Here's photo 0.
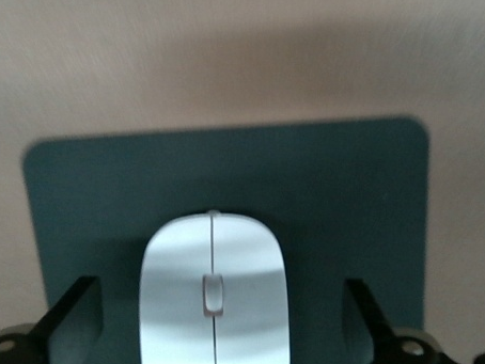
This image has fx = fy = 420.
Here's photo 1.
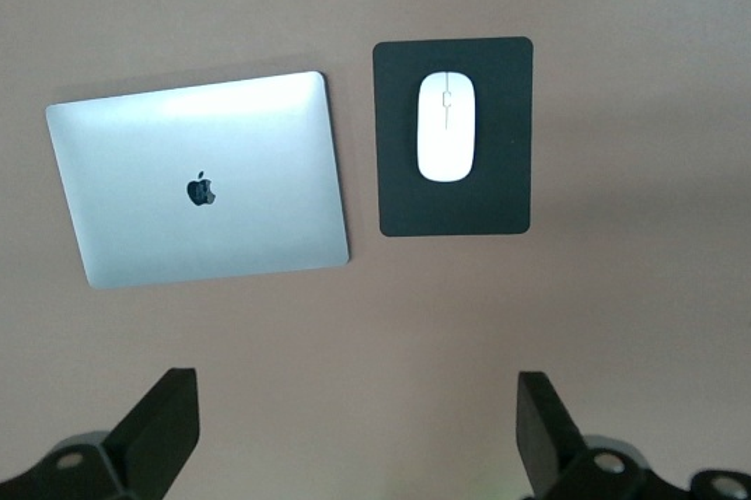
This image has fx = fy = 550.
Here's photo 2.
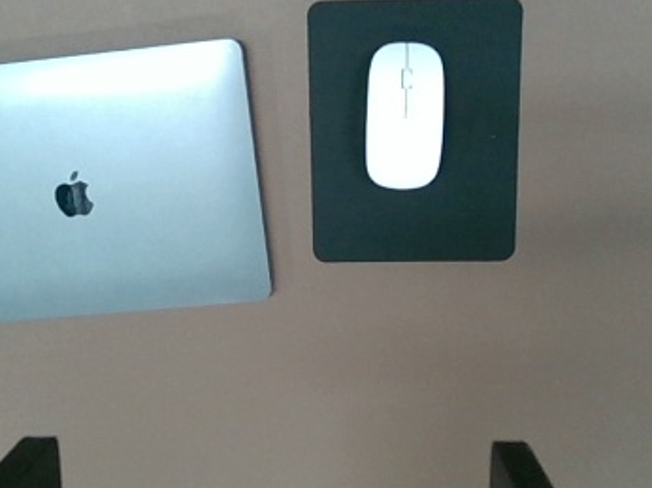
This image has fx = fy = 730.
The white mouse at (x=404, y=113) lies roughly 41.4 centimetres from the fingertips.
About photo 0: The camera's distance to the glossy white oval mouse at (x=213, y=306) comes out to 15.3 centimetres.
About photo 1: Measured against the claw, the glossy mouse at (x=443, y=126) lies right.
